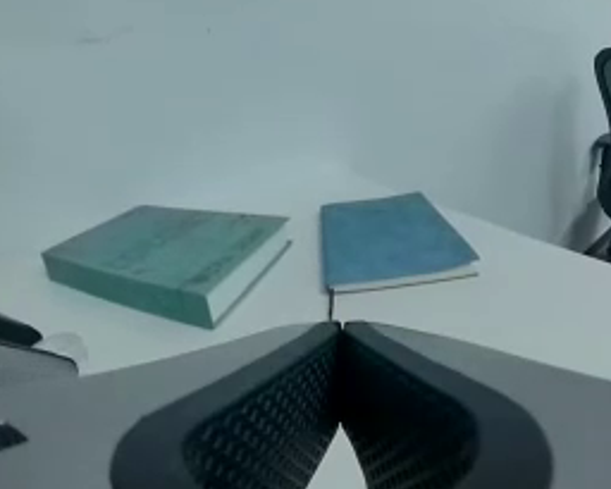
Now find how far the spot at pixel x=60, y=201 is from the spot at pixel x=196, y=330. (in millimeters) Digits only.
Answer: 339
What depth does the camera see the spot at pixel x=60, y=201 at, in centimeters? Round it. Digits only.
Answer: 49
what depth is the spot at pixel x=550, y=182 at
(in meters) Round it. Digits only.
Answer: 1.10
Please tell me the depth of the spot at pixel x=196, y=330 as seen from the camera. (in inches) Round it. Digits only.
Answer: 13
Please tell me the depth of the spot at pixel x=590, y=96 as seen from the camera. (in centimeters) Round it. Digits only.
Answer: 110
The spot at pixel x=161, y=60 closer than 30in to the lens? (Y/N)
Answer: Y
